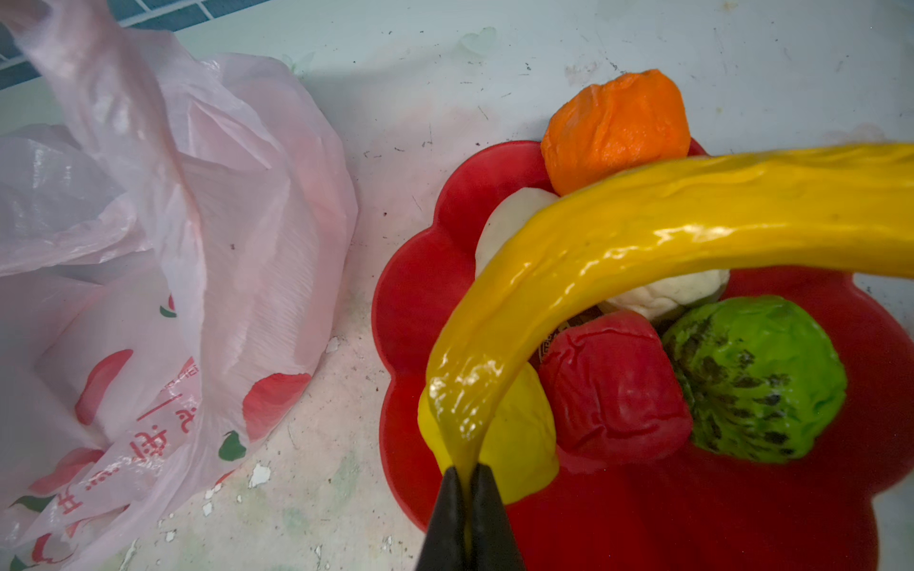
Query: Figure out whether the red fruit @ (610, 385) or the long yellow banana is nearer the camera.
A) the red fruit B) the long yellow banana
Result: B)
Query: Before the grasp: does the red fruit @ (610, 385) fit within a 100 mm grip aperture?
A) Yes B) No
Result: A)
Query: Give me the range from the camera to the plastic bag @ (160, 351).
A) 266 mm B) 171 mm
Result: A)
